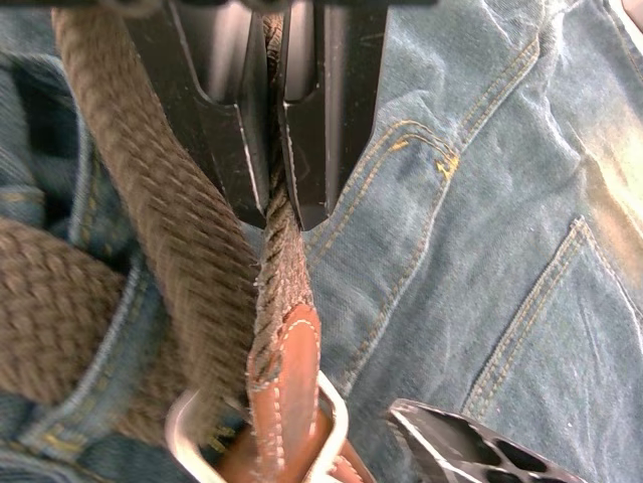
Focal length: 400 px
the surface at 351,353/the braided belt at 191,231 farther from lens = surface at 351,353
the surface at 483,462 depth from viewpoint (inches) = 3.8
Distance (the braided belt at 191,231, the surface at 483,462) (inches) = 3.5
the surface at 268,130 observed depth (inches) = 2.9
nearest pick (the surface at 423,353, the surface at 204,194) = surface at 204,194
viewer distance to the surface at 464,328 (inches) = 7.1
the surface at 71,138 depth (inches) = 4.1
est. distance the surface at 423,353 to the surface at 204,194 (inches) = 4.6
